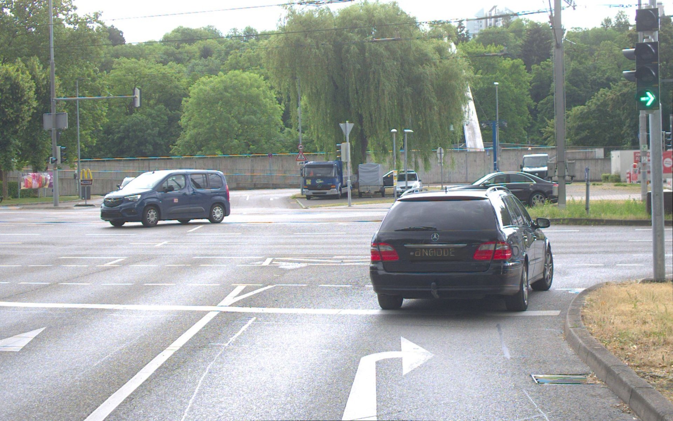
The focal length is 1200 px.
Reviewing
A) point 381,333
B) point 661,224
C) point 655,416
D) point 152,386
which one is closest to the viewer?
point 655,416

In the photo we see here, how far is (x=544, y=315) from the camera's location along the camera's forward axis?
14.2 m

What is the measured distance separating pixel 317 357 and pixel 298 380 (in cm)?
131

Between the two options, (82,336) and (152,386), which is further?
(82,336)

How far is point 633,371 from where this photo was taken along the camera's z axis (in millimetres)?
9310

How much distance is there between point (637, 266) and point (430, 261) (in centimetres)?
888

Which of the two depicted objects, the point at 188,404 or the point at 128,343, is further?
the point at 128,343

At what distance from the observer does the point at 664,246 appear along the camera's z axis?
25.6 m

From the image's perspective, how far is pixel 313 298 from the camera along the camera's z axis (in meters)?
16.4

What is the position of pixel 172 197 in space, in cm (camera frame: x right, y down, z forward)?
(-504, -26, 3749)

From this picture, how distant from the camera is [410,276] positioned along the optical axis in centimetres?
1361

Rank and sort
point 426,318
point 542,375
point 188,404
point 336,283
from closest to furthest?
1. point 188,404
2. point 542,375
3. point 426,318
4. point 336,283

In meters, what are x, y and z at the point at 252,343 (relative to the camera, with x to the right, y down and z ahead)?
(-0.81, 1.35, 11.91)

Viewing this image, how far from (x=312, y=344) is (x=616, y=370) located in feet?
11.4

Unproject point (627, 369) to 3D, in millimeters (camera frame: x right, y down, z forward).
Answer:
(2279, 1258, 9315)

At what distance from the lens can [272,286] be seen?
1816 cm

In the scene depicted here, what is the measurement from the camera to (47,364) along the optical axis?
1038 centimetres

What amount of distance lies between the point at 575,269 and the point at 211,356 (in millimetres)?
11146

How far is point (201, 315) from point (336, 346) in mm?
3177

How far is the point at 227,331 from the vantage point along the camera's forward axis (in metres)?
12.9

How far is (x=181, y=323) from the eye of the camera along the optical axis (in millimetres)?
13558

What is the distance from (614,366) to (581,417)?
1380 mm

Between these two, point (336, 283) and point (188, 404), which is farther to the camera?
point (336, 283)
